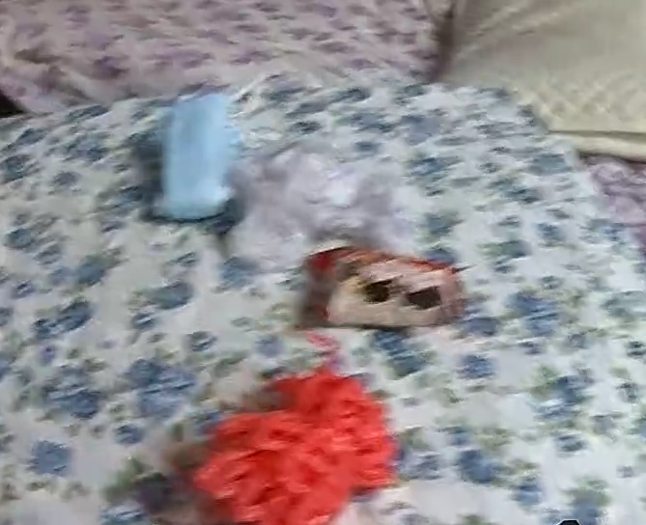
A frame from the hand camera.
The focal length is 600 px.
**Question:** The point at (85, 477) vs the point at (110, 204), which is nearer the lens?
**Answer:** point at (85, 477)

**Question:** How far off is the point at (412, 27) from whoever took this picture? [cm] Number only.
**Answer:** 99.0

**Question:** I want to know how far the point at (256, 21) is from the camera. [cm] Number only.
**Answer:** 93.4

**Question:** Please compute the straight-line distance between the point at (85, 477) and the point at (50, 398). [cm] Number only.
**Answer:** 3.5

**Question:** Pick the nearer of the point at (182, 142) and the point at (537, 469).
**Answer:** point at (537, 469)

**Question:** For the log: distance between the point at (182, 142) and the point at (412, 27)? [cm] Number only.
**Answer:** 84.1

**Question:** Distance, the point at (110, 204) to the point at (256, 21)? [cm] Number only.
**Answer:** 76.0

